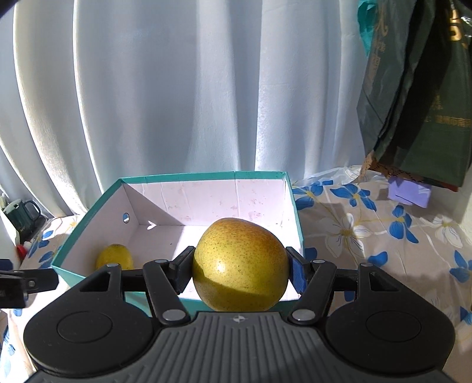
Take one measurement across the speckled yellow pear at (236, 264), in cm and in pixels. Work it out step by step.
Physical size ≈ 5.1 cm
Endpoints: (192, 264), (289, 265)
Size in pixels = sqrt((289 - 192)^2 + (265 - 264)^2) = 97 px
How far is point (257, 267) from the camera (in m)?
0.10
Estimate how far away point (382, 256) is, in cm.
28.5
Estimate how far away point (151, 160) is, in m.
0.42
